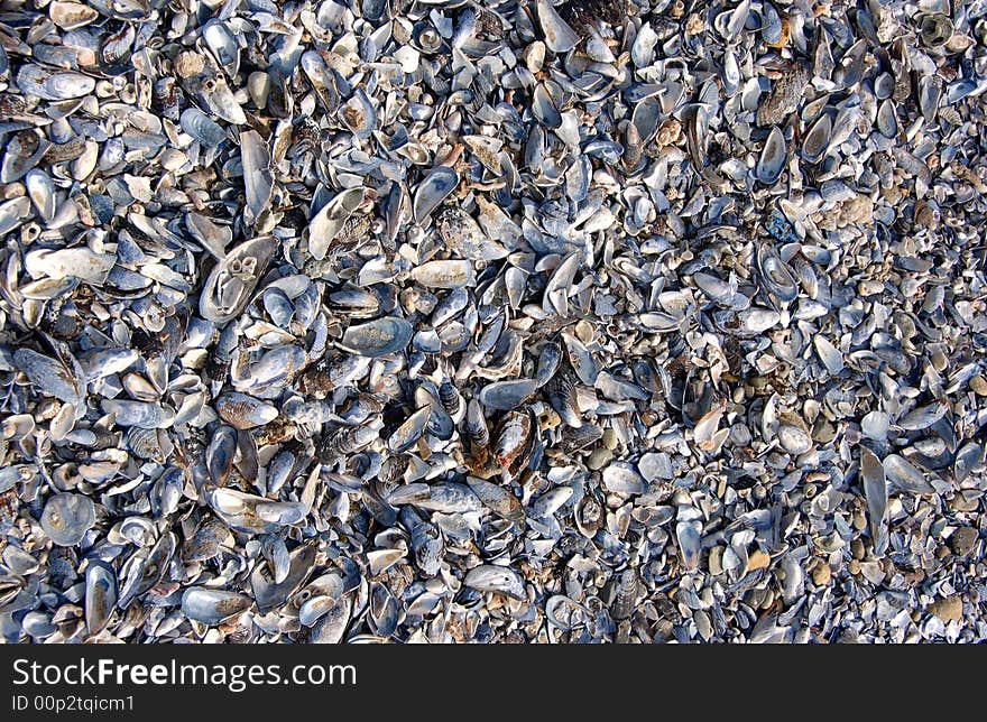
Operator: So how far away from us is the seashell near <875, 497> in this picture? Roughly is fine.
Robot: About 58 centimetres from the camera.
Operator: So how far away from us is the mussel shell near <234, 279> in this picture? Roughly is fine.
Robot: About 51 centimetres from the camera.
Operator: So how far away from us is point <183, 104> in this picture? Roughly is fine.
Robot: About 52 centimetres from the camera.
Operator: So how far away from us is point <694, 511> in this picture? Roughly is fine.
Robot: About 57 centimetres from the camera.
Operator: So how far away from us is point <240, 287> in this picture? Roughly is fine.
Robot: About 52 centimetres from the camera.
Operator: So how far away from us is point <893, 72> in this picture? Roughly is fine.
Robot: About 59 centimetres from the camera.
